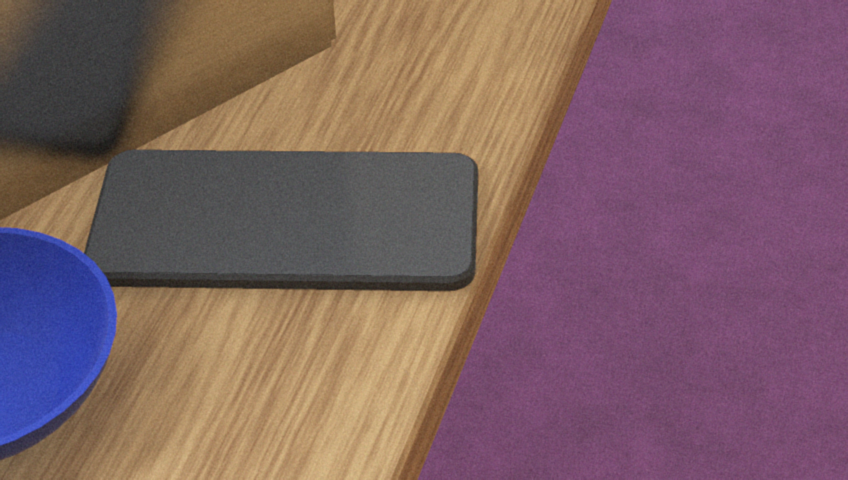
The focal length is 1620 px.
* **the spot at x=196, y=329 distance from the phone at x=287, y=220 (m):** 0.062
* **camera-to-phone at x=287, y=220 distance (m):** 0.667
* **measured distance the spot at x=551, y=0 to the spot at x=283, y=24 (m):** 0.135
